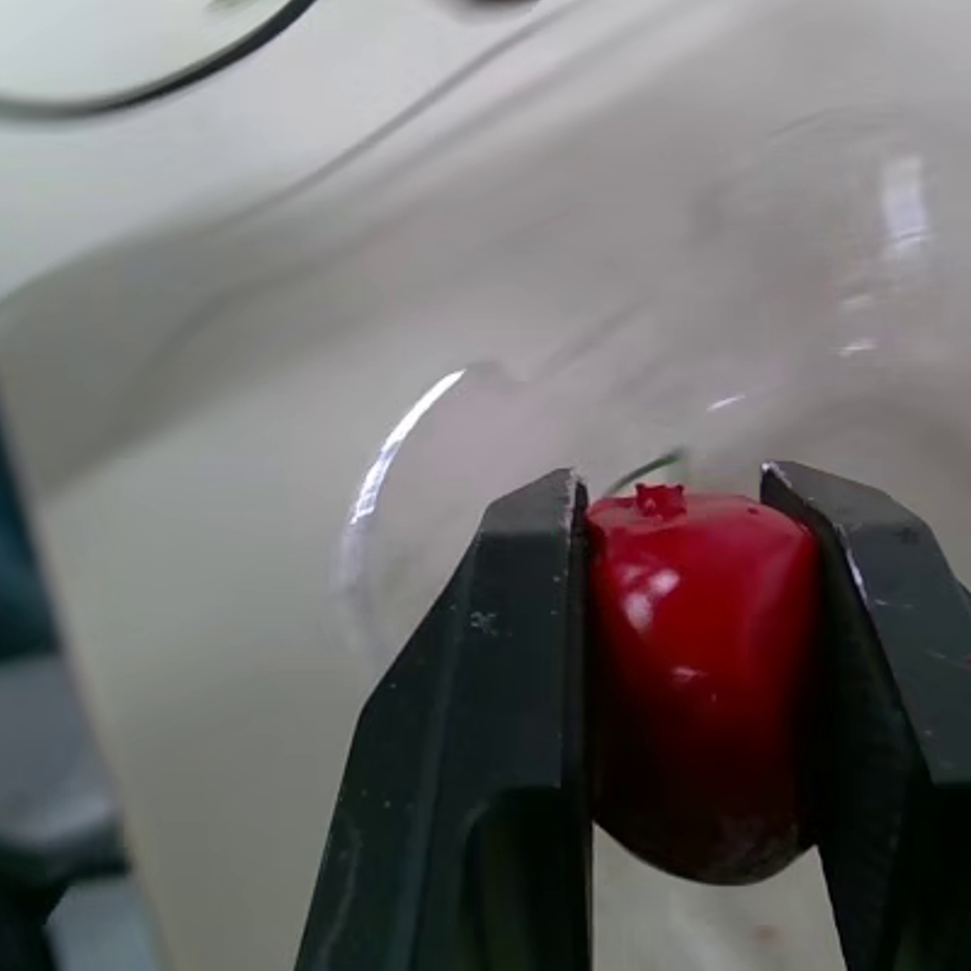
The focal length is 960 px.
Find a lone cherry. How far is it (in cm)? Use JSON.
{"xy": [700, 666], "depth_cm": 6.9}
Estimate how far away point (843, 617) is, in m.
0.072
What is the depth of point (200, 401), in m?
0.287
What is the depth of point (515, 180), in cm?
30.1
